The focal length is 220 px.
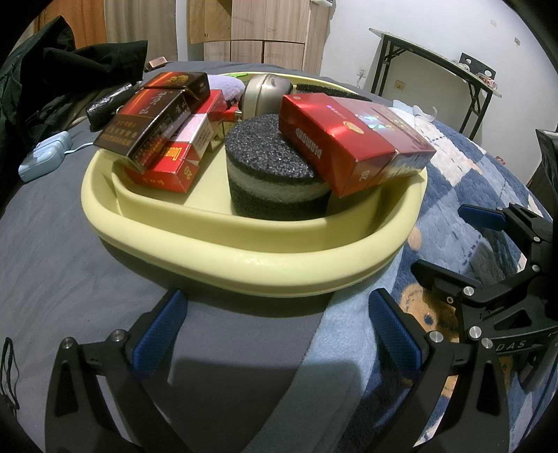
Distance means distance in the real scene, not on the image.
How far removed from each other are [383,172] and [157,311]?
12.1 cm

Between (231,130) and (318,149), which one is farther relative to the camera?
(231,130)

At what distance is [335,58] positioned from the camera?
136.2cm

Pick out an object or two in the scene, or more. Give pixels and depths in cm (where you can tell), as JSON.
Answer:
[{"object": "folding table", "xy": [436, 60]}, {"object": "pale yellow basin", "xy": [244, 258], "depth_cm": 8.2}, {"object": "large red cigarette carton", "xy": [349, 139], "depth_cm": 7.6}, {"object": "metal tin", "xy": [265, 91], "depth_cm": 12.2}, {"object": "round black sponge", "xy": [272, 167], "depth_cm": 9.5}, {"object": "light blue case", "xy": [44, 160]}]

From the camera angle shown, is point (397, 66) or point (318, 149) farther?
point (397, 66)

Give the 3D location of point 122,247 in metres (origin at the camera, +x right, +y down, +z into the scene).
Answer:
(-0.080, 0.008, 0.092)

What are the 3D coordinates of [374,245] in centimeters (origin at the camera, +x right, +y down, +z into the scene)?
(4.3, 0.6, 8.7)

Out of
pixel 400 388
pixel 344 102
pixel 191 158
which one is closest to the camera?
pixel 400 388

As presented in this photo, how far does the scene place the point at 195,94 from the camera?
0.130m

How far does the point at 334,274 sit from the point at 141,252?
0.087 metres

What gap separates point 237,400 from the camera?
7.9cm

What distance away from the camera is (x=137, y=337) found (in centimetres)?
6.4

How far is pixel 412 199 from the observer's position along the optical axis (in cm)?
10.7

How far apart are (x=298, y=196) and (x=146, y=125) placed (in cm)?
10.6

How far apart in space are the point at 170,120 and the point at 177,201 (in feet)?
0.190

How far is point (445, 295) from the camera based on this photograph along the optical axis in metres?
0.093

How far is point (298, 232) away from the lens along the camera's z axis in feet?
0.333

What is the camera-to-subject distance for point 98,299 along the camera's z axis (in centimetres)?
9.9
